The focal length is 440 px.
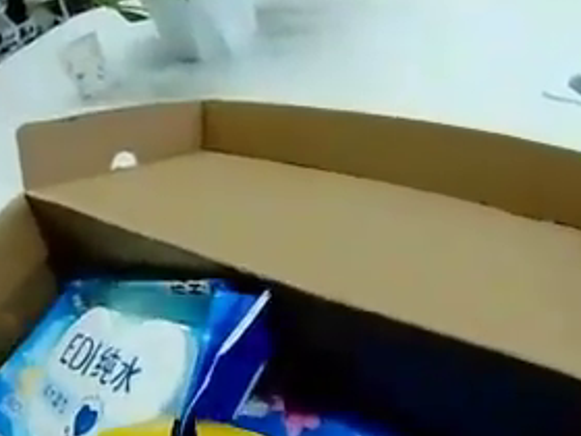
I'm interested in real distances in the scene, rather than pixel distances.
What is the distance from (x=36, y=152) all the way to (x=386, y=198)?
0.19m

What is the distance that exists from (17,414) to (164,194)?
0.13m

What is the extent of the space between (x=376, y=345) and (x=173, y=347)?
68 millimetres

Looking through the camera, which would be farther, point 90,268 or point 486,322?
point 90,268

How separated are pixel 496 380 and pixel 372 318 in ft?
0.13

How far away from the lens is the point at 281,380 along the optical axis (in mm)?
149

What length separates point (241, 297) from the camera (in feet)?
0.45

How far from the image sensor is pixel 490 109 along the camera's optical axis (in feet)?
1.06

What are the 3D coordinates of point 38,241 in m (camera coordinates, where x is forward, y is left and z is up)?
(0.219, 0.141, -0.014)

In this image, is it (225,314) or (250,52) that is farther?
(250,52)

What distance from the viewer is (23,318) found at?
8.53 inches

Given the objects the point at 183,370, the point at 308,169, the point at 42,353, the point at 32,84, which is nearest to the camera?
the point at 183,370

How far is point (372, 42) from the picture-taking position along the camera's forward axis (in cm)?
46.8

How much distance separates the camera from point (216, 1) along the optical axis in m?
0.50

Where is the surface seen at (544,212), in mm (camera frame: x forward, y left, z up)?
(211, -140, 2)

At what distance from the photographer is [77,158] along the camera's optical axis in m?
0.24

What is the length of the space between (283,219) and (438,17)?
44.1 cm

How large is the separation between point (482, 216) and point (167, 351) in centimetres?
15.9

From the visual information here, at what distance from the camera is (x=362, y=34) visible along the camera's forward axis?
496 millimetres

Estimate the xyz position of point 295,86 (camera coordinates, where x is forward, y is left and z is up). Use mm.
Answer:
(426, -9, 130)

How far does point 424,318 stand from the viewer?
4.33 inches

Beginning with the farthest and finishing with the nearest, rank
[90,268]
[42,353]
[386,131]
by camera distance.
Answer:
[386,131] > [90,268] > [42,353]

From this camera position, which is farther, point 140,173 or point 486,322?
point 140,173
